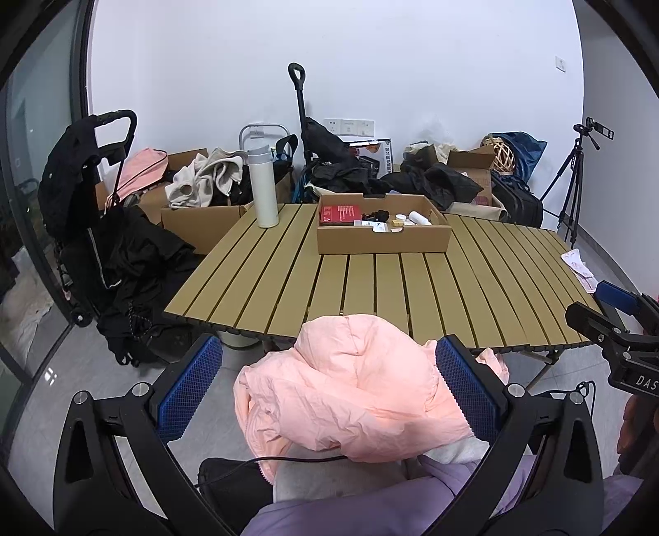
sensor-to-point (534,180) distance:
1049 millimetres
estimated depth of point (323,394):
254 millimetres
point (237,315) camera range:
429 millimetres
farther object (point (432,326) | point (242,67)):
Point (242,67)
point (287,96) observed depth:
1085 millimetres
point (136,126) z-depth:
1180 millimetres
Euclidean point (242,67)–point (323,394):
1461 millimetres
